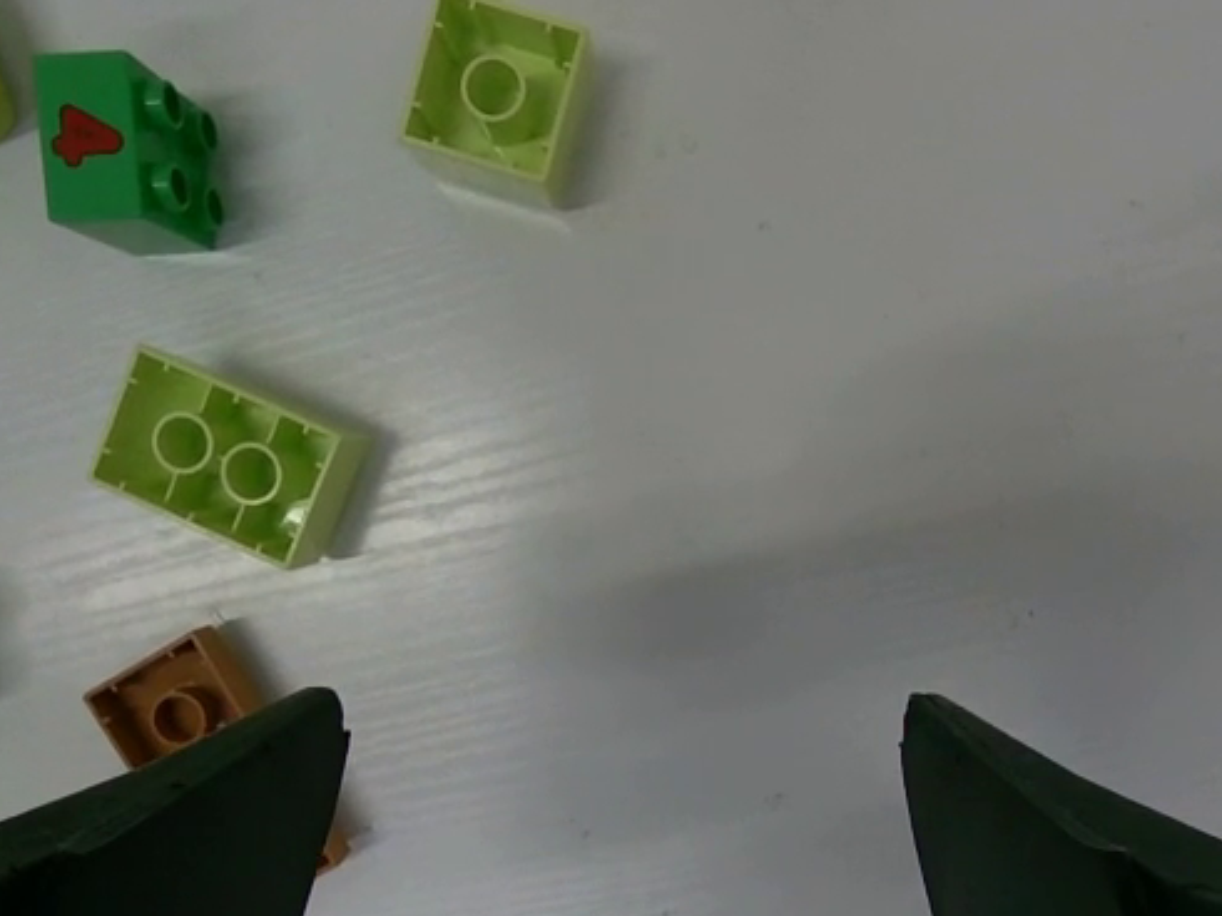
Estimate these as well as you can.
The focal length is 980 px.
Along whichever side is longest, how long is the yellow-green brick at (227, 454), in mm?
It measures roughly 50 mm.
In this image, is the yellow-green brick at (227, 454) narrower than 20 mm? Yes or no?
No
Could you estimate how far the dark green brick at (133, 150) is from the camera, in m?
0.189 m or so.
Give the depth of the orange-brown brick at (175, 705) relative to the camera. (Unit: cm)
It's about 22.7 cm away.
